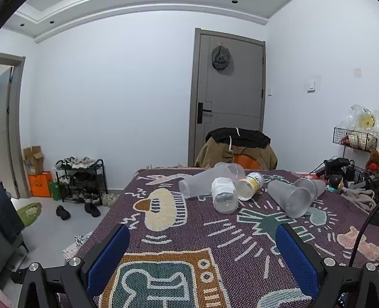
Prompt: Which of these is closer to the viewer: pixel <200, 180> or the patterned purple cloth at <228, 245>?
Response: the patterned purple cloth at <228, 245>

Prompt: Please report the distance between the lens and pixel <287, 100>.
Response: about 144.8 cm

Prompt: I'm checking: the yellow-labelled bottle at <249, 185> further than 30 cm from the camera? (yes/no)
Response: yes

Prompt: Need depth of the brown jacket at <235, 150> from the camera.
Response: about 129.5 cm

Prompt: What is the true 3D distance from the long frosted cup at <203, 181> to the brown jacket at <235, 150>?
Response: about 86.3 cm

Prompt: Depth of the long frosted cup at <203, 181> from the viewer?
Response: about 49.7 cm

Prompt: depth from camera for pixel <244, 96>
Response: about 189.5 cm

